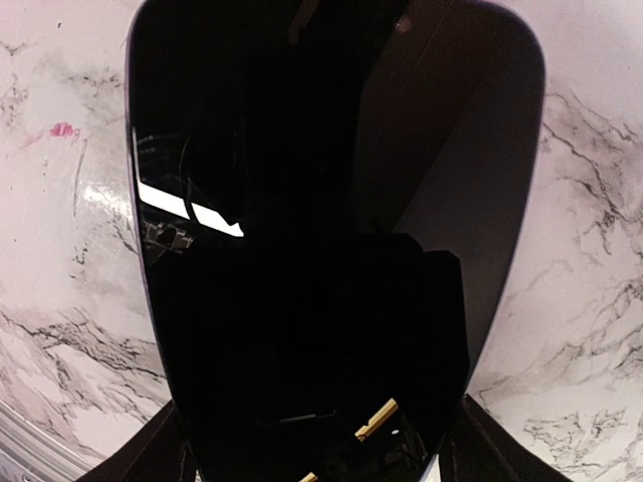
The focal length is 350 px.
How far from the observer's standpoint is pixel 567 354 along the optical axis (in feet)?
0.294

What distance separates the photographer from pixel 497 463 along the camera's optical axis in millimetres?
64

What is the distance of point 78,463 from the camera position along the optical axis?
121 millimetres

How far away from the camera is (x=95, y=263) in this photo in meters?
0.087

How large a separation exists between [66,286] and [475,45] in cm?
13.3

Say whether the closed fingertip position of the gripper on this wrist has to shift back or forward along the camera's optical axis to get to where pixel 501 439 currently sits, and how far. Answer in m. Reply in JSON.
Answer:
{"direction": "back", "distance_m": 0.028}

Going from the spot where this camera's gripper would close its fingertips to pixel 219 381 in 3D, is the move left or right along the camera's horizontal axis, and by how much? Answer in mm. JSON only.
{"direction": "left", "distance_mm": 26}

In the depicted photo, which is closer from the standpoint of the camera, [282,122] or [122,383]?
[282,122]

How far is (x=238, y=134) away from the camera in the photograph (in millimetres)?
73

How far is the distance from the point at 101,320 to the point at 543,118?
0.137m

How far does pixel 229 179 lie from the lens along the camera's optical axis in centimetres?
7.5

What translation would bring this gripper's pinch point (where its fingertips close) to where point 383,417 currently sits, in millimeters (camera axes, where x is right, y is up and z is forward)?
(18, 3, -8)

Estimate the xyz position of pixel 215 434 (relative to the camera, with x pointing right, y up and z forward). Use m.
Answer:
(-0.029, -0.057, 0.088)

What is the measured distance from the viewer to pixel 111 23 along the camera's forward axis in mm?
68

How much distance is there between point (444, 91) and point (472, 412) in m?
0.083

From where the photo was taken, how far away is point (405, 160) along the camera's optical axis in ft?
0.243

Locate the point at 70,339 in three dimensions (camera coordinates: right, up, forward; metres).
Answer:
(-0.083, -0.035, 0.096)

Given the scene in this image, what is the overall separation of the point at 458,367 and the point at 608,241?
6.0 centimetres

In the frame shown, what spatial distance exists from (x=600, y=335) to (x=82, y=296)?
17.1 cm

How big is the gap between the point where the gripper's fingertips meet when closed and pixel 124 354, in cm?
6.3

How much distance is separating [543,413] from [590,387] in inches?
0.88

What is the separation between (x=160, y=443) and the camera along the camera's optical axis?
75 millimetres

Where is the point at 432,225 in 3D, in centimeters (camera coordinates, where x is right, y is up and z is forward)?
(2.8, 0.3, 7.8)

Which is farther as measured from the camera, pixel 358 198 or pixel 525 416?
pixel 525 416
